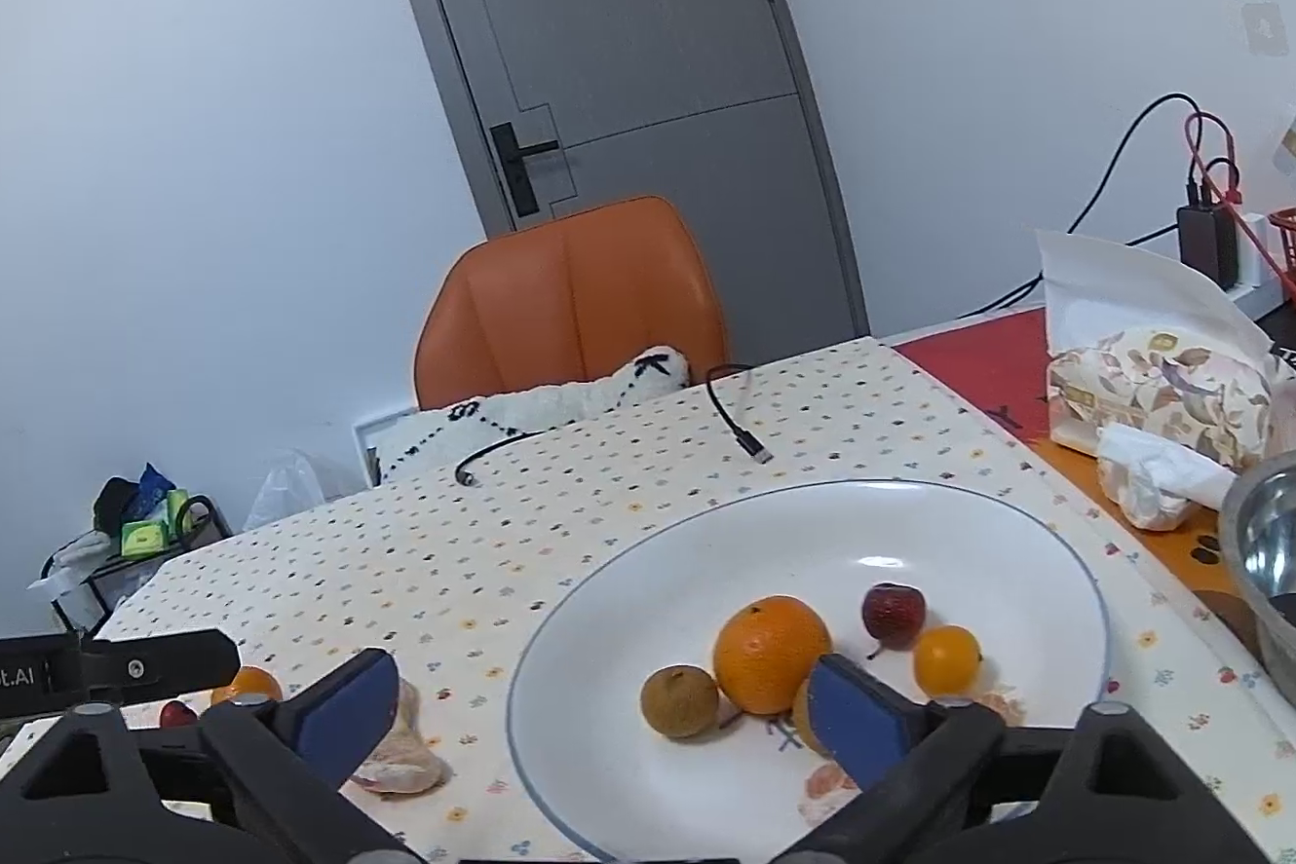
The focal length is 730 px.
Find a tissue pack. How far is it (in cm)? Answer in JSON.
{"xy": [1165, 388], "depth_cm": 27.1}
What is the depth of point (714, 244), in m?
1.749
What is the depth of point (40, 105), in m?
1.412
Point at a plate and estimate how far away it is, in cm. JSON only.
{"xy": [1007, 513], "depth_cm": 25.2}
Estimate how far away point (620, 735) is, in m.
0.257
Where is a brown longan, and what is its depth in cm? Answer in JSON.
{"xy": [679, 700], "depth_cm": 24.0}
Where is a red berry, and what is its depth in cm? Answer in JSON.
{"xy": [892, 615], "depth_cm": 24.7}
